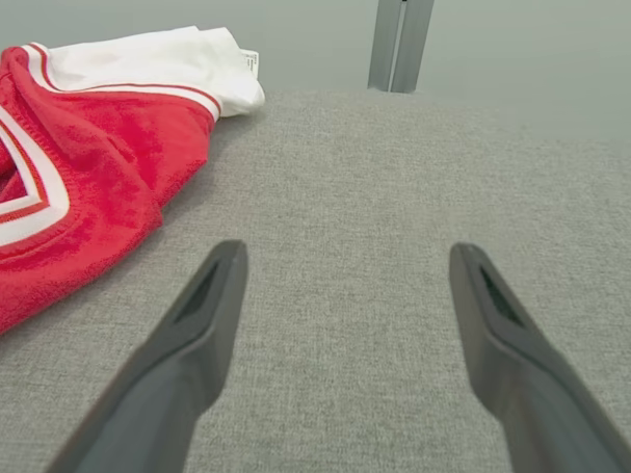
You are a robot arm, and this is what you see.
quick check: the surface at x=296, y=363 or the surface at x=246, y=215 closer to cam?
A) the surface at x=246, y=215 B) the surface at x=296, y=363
B
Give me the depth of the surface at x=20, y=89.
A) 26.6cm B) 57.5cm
A
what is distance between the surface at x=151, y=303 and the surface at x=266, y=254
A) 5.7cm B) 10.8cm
A
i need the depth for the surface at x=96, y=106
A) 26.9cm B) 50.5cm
A
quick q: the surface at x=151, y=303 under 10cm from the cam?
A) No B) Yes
A
